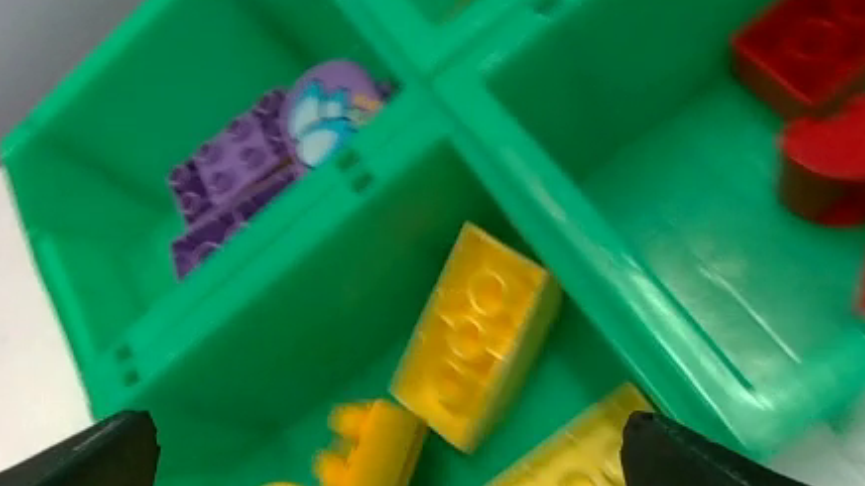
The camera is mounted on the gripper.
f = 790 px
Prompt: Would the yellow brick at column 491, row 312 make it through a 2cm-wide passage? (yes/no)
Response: no

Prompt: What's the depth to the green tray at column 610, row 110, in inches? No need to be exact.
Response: The camera is 9in from the green tray at column 610, row 110.

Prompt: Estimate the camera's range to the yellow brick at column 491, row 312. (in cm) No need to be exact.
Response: The yellow brick at column 491, row 312 sits about 23cm away.

